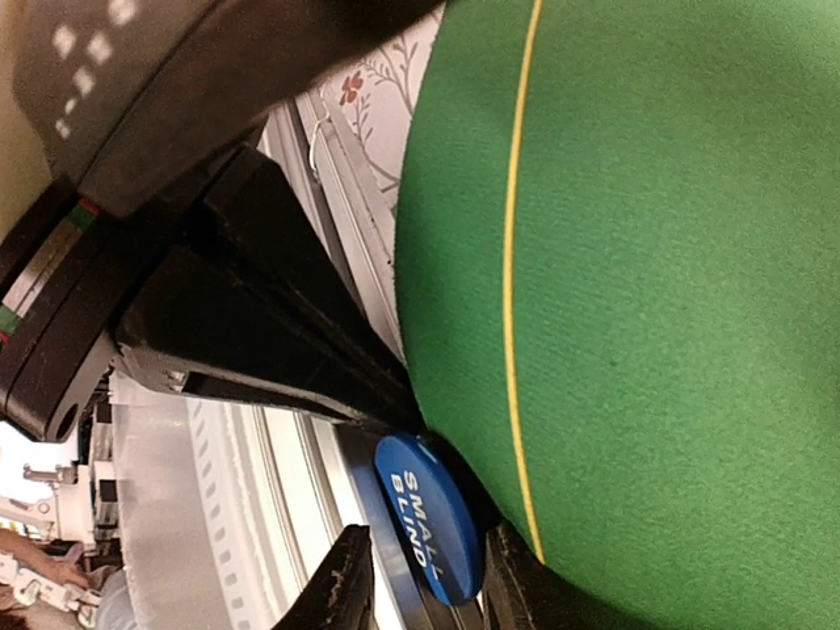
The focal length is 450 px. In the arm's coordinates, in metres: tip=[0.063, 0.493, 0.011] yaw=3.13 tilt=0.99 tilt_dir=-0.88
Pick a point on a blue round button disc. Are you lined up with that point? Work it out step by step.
Blue round button disc: at (427, 499)
Where the gripper would land, going straight down: (430, 540)
Error right in the picture ≈ 0.002 m
Error up in the picture ≈ 0.010 m
Picture right, in the arm's axes = (cos(yaw), sin(yaw)) = (cos(3.13), sin(3.13)) = (-1.000, 0.012)
Picture up, in the arm's axes = (-sin(yaw), cos(yaw)) = (-0.012, -1.000)
Move = error right × picture right + error up × picture up = 0.002 × (-1.000, 0.012) + 0.010 × (-0.012, -1.000) = (-0.002, -0.010) m
Goal = tip + move = (0.063, 0.493) + (-0.002, -0.010) = (0.061, 0.483) m
Distance to move = √((-0.002)² + (-0.010)²) = 0.010 m
Lined up (within 0.02 m)? 0.010 < 0.02, so yes
